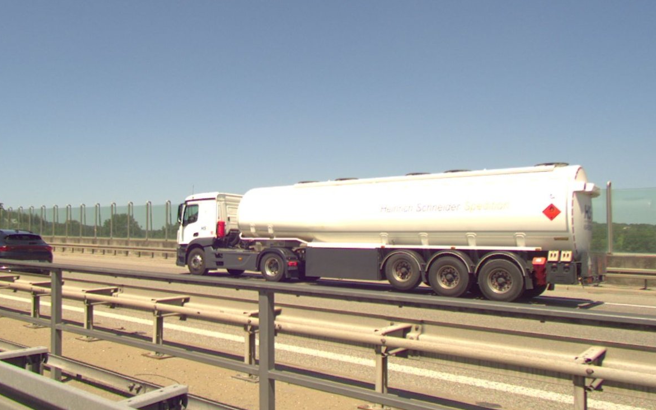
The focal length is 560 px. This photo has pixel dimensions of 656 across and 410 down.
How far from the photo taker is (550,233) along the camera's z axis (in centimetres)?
1423

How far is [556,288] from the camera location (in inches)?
581

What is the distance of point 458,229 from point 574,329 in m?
5.32

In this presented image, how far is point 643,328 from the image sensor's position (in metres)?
10.9

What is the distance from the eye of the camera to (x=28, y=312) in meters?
8.73

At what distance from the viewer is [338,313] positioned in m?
11.0

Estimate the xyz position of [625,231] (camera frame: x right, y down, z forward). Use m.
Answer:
(6.38, 0.58, 13.26)

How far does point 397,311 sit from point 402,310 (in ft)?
0.74

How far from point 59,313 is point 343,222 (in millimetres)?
9412

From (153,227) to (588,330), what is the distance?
29.9 metres

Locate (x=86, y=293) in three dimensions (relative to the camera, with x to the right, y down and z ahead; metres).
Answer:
(-3.19, 1.14, 7.00)

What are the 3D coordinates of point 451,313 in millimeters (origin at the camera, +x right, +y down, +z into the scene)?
(2431, 2123, 11694)

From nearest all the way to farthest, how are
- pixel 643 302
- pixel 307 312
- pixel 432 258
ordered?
pixel 307 312
pixel 432 258
pixel 643 302

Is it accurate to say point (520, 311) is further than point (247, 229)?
No

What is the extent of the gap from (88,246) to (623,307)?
12719 millimetres

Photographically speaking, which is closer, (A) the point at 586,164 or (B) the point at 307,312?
(B) the point at 307,312

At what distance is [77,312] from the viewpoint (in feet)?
30.8

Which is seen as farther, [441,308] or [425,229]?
[425,229]

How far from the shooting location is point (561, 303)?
49.5ft

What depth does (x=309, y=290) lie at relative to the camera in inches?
650

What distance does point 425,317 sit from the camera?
36.0 ft

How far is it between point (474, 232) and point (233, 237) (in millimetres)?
8268

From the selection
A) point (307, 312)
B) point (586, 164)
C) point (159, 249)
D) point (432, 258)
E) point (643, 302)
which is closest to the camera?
point (307, 312)
